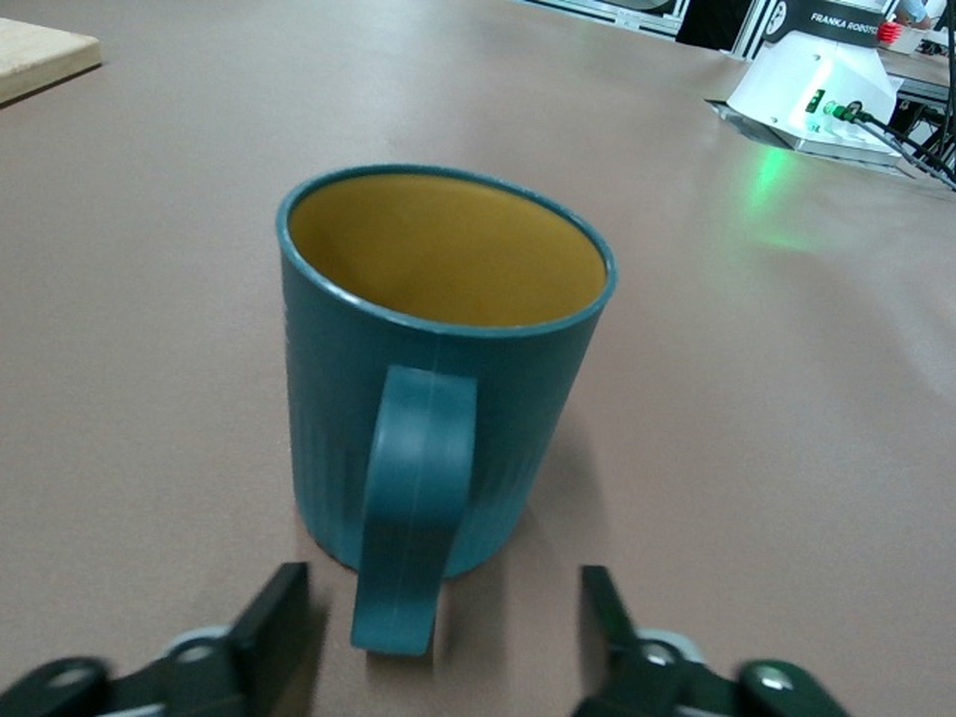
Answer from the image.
Operator: Picture-wise, does getting the handle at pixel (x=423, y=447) to the cup require moving it down or up?
Robot: up
Operator: To be at the cup, must the handle go farther from the camera or closer to it?
Robot: farther
